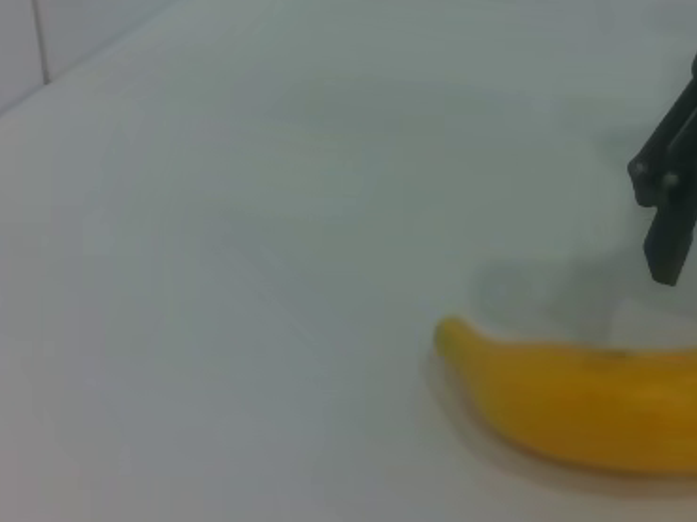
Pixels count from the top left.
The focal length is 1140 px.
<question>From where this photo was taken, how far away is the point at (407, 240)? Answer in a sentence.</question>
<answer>The distance between the lens and the point at (407, 240) is 0.489 m.</answer>
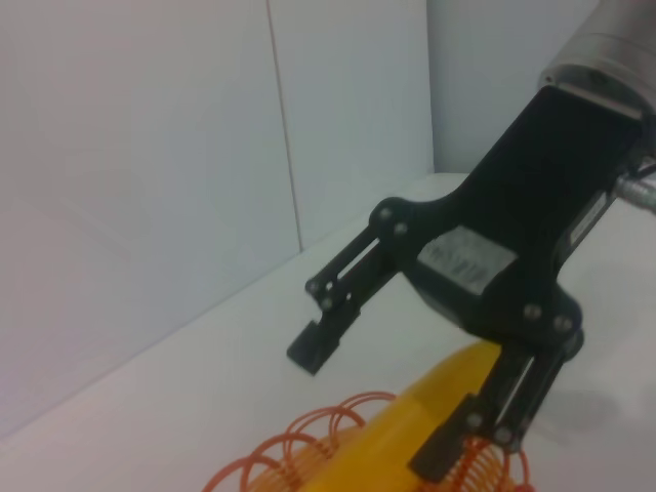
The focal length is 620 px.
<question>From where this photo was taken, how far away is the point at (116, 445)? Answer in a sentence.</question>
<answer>The distance between the lens and the point at (116, 445) is 0.412 m.</answer>
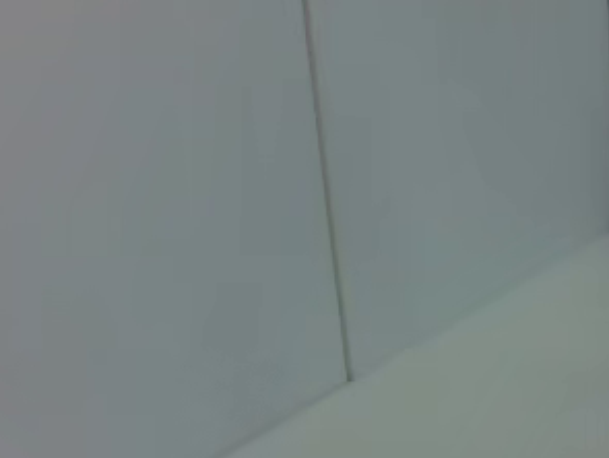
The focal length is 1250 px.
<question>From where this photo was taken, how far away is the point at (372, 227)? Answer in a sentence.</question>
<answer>The distance between the lens and the point at (372, 227) is 0.717 m.</answer>
